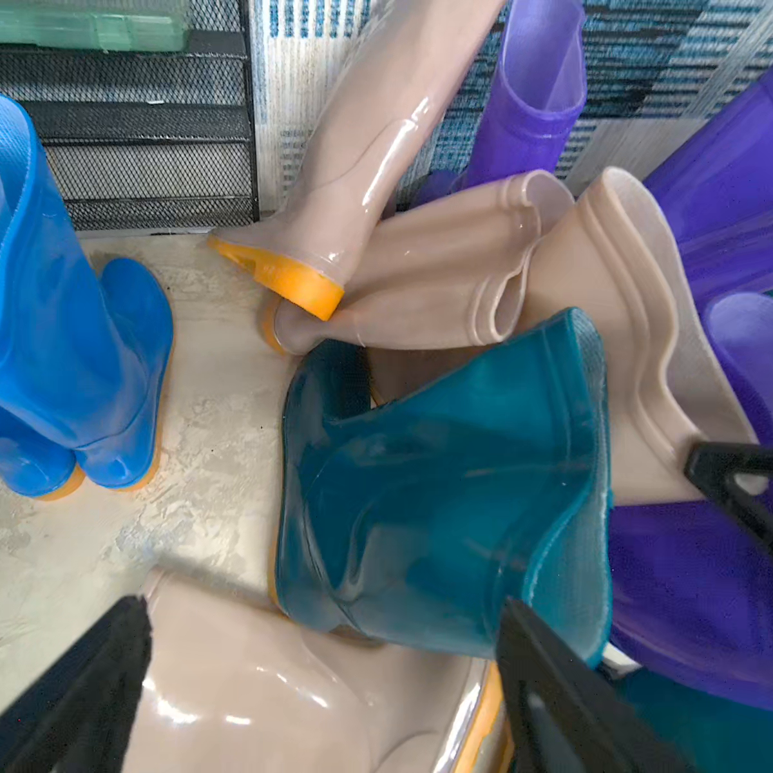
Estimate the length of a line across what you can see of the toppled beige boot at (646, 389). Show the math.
True span ≈ 15.2 cm
Opposite edges: (563, 217), (700, 498)
Span in pixels = √((700 − 563)² + (498 − 217)²) = 313 px
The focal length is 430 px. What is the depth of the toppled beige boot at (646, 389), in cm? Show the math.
Depth = focal length × true span / span in pixels = 430 × 15.2 / 313 = 20.9 cm
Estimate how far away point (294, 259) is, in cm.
34.1
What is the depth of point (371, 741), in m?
0.333
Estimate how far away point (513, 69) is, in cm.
28.1
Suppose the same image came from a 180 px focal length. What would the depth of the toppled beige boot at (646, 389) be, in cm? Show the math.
Depth = focal length × true span / span in pixels = 180 × 15.2 / 313 = 8.7 cm
